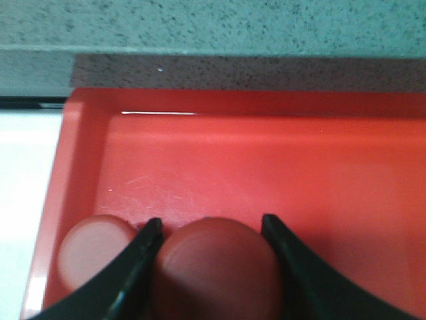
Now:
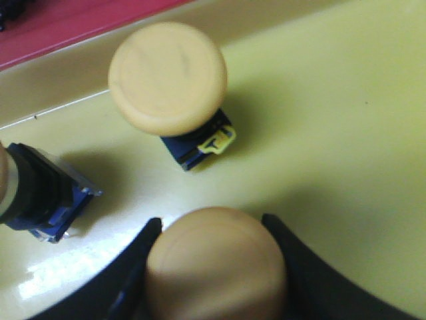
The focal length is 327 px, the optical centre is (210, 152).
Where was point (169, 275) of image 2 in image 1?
moved
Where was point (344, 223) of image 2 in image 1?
out of view
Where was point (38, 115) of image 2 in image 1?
out of view
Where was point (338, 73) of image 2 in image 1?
out of view
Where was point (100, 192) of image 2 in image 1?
out of view
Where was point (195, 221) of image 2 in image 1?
moved
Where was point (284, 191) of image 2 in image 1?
out of view
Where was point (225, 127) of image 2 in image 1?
out of view
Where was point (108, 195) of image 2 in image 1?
out of view
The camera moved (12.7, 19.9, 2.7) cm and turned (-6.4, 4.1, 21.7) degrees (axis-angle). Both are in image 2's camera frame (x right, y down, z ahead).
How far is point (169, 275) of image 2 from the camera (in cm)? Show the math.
Same point in image 1: it moved, so can't triangulate
Estimated depth ≈ 8.0 cm
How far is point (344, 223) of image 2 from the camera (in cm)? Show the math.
Same point in image 1: out of view, so can't triangulate
Estimated depth ≈ 16.1 cm
